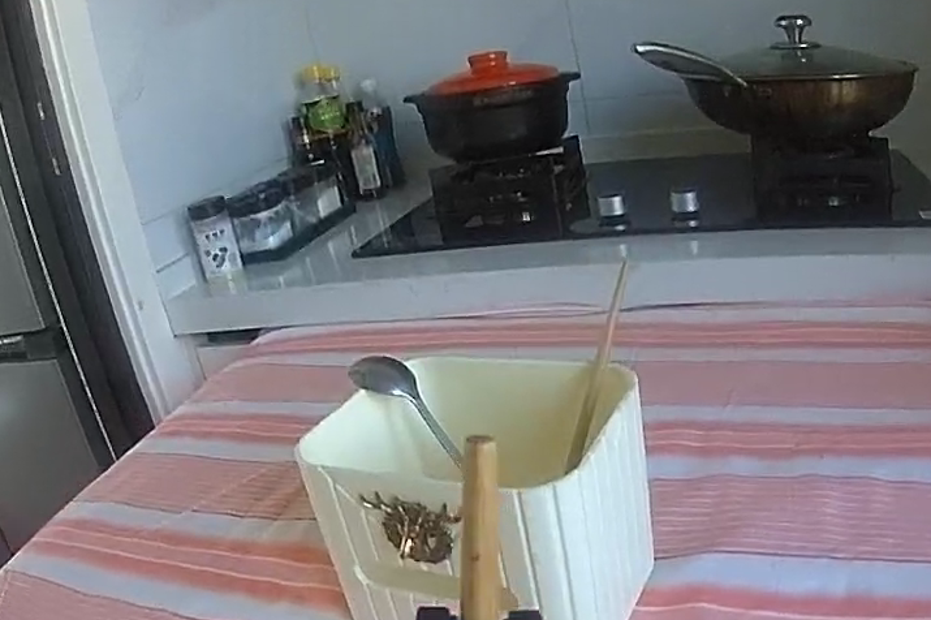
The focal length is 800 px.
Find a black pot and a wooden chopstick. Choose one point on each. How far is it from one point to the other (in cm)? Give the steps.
Black pot: pixel (520, 119), depth ≈ 102.0 cm
Wooden chopstick: pixel (483, 478), depth ≈ 13.2 cm
Gap in the image plane ≈ 41.3 cm
Depth gap = 102.0 − 13.2 = 88.8 cm
Distance = √(gap in the image plane² + depth gap²) = √(41.3² + 88.8²) = 97.9 cm
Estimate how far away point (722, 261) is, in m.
0.768
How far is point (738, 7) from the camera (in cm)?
111.7
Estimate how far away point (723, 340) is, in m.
0.721
